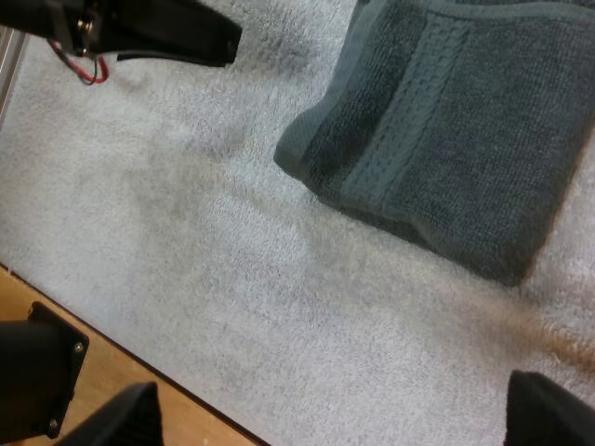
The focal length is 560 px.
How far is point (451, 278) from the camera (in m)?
0.365
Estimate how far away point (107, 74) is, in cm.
52.9
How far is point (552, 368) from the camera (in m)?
0.334
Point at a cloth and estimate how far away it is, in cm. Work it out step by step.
Position in the image: (447, 130)
Edge pixels: (342, 53), (576, 160)
Apparent size = sqrt((576 - 342)^2 + (160 - 53)^2) = 257 px
True size ≈ 15.8 cm
Depth = focal length * true size / apparent size = 560 * 15.8 / 257 = 34.4 cm
